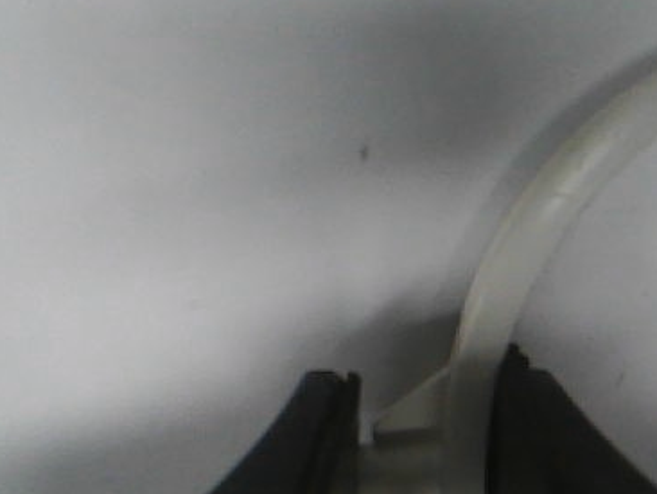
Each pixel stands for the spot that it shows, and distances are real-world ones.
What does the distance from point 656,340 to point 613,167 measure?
3.1 cm

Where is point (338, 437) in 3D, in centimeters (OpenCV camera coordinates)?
(0.1, 2.2, 10.5)

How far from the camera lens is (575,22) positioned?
0.124 m

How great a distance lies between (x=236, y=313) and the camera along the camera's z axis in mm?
132

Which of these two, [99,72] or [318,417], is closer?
[318,417]

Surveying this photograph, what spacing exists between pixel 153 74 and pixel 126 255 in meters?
0.026

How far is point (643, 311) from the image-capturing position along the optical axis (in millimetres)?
130

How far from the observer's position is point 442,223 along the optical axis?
0.129 meters

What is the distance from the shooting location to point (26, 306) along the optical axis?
0.132m

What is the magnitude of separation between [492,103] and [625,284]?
0.034 m

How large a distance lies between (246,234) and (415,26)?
0.127 ft

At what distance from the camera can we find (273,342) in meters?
0.132

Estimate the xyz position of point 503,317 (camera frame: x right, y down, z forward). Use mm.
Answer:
(24, 10, 119)

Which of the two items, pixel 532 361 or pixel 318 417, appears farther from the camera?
pixel 532 361

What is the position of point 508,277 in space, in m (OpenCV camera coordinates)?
(0.024, 0.004, 0.118)

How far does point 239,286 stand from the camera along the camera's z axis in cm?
13.1

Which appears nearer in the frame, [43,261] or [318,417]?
[318,417]

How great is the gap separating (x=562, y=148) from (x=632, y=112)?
0.010m

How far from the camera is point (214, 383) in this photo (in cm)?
13.3

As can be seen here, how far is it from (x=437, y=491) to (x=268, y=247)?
42 mm

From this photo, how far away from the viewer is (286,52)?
0.127 m
